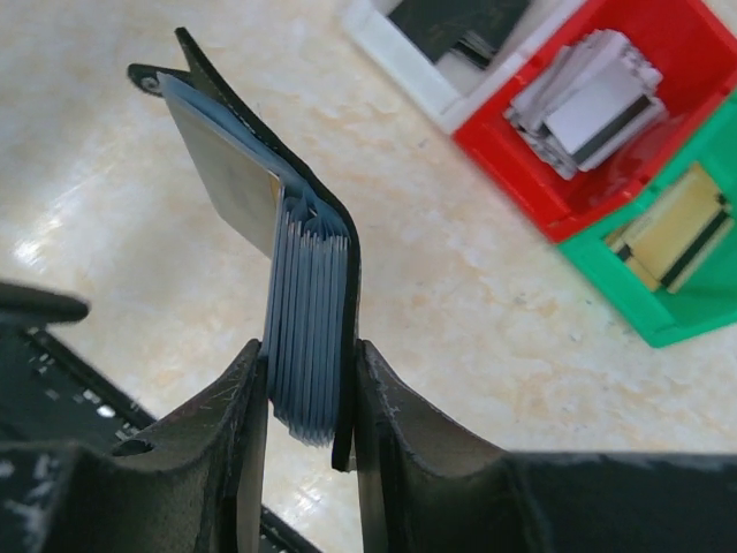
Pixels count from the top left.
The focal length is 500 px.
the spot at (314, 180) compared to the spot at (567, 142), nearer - The spot at (314, 180)
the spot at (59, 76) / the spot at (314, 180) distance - 34.3 centimetres
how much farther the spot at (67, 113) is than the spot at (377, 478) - 27.9 centimetres
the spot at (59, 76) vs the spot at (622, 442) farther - The spot at (622, 442)
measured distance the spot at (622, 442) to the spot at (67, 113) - 53.5 centimetres
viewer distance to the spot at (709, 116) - 37.2 centimetres
